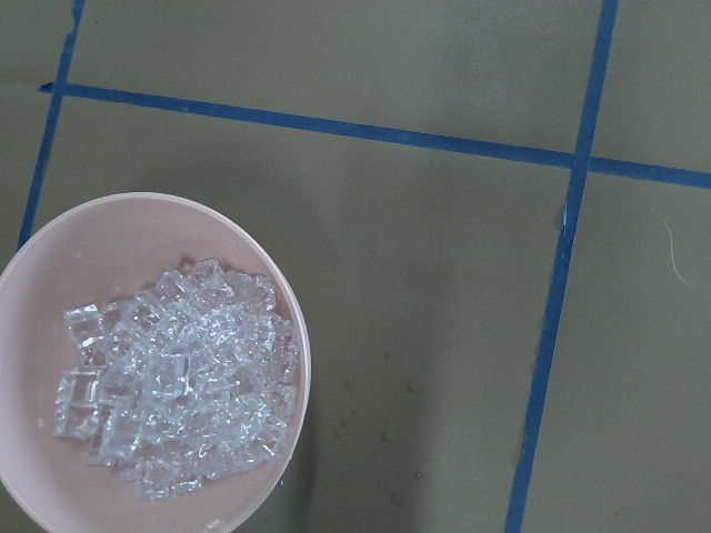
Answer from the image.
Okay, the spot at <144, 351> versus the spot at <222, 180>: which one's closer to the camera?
spot at <144, 351>

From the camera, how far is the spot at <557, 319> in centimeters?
34.1

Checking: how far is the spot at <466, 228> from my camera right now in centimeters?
35.4

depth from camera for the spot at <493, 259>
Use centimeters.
35.0

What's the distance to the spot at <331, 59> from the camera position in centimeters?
37.9

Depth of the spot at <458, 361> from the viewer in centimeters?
34.9

